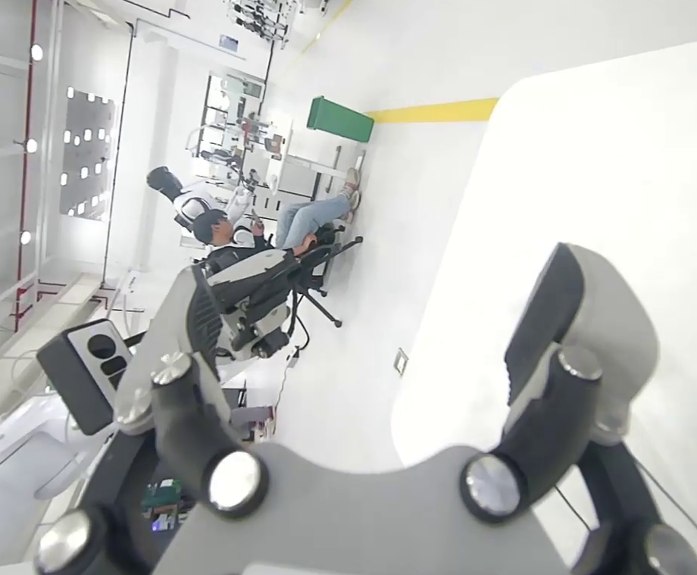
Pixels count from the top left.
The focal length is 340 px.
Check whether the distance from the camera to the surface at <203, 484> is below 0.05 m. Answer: nope
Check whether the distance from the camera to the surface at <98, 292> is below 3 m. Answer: nope
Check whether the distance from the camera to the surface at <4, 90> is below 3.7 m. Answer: nope
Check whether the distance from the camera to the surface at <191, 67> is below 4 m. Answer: nope
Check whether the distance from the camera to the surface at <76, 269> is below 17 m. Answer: yep
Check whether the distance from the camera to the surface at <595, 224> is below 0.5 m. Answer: yep
